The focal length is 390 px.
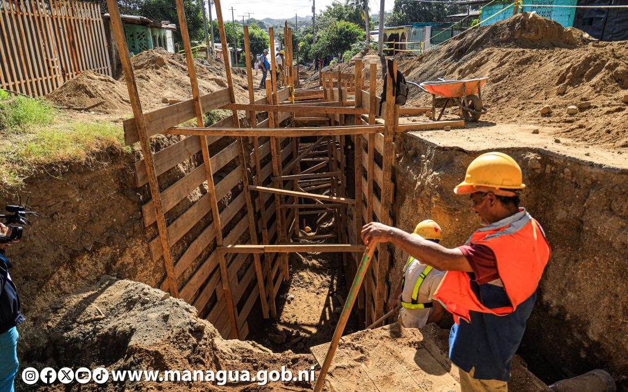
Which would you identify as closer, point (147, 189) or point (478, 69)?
point (147, 189)

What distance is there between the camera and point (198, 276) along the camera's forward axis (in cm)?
531

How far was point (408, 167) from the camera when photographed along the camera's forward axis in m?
5.16

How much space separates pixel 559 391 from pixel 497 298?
160 centimetres

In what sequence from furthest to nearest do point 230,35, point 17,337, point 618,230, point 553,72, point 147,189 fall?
point 230,35 > point 553,72 > point 147,189 > point 618,230 > point 17,337

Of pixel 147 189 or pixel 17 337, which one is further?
pixel 147 189

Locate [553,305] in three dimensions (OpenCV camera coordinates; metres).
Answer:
(2.37, 1.08, 3.83)

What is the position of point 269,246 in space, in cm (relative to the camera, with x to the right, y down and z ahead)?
(-66, 75, 577)

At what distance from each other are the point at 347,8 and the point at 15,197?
200ft

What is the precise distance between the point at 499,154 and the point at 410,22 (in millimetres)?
57583

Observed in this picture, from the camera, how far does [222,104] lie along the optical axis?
6.12 meters

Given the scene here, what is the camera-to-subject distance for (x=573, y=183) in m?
3.81

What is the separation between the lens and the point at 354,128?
4.68 meters

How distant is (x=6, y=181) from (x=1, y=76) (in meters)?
4.96

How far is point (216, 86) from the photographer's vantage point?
13.0 metres

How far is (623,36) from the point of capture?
13.4m

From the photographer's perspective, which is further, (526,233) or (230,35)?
(230,35)

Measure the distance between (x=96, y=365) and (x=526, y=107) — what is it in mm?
7618

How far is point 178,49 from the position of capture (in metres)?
29.7

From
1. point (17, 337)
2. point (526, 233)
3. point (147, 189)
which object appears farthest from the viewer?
point (147, 189)

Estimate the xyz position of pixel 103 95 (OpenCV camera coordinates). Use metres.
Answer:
(-3.62, -1.73, 6.66)

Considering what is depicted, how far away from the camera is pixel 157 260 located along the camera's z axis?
4520 millimetres

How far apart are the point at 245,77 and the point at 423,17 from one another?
41713 mm
